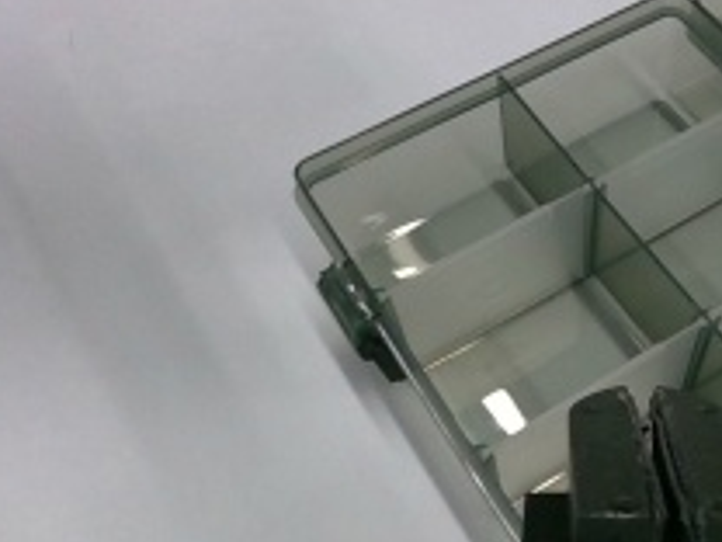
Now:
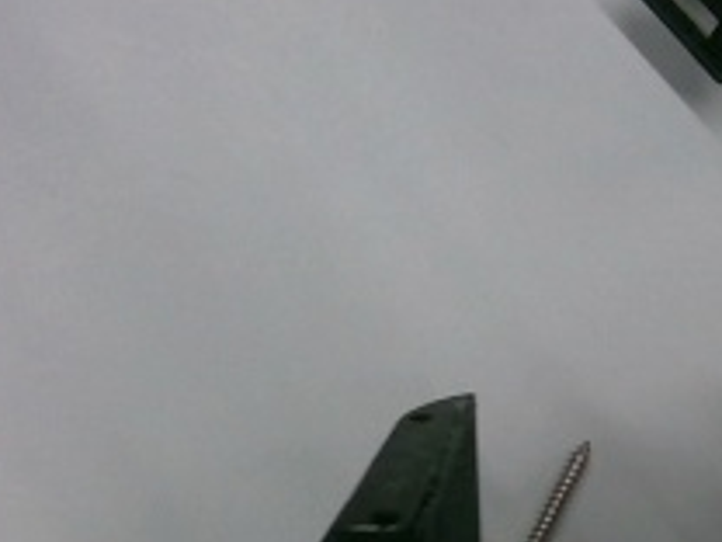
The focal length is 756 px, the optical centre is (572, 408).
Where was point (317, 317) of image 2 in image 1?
out of view
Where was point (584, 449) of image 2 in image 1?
out of view
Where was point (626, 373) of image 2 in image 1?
out of view
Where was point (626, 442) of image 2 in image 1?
out of view
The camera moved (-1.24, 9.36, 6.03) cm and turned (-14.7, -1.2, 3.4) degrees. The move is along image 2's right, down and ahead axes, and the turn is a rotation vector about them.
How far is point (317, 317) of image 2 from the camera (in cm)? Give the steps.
In image 1: out of view, so can't triangulate
Estimated depth ≈ 12.5 cm
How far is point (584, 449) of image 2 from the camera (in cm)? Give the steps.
In image 1: out of view, so can't triangulate
Estimated depth ≈ 11.9 cm
